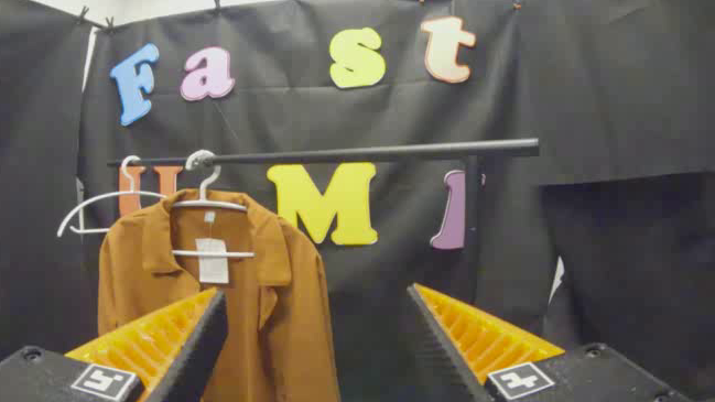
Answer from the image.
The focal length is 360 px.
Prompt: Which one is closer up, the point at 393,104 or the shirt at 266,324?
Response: shirt at 266,324

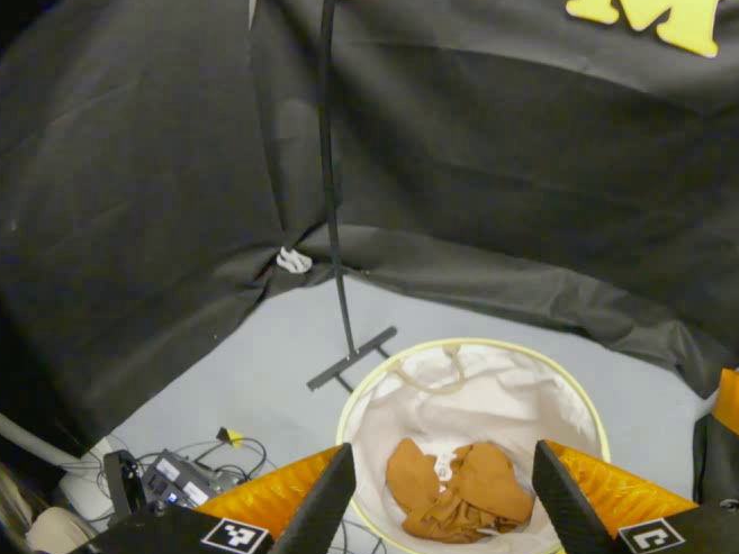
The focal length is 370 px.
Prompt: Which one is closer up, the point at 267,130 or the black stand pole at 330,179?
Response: black stand pole at 330,179

